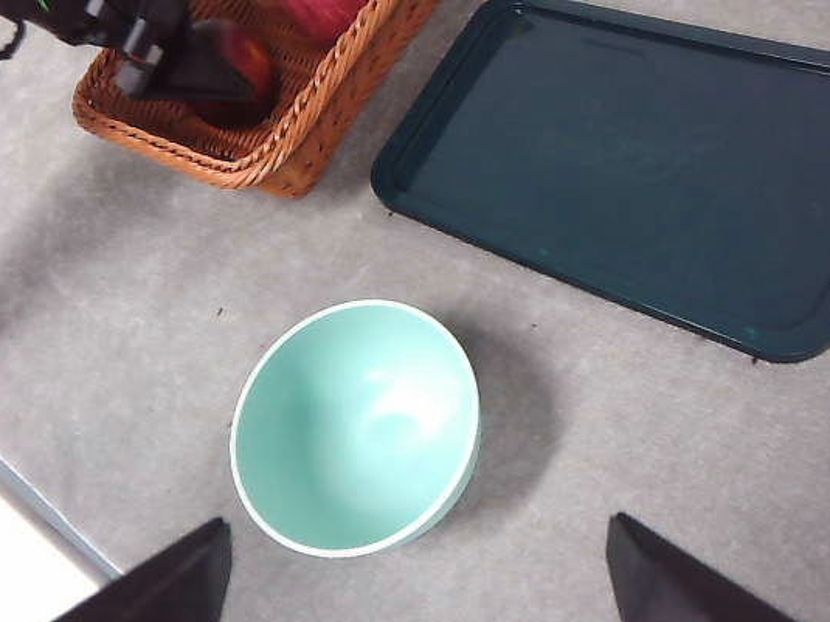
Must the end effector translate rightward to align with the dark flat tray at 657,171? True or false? True.
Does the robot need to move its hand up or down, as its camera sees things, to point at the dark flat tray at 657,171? The answer is up.
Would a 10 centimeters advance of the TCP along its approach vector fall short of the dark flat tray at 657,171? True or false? True.
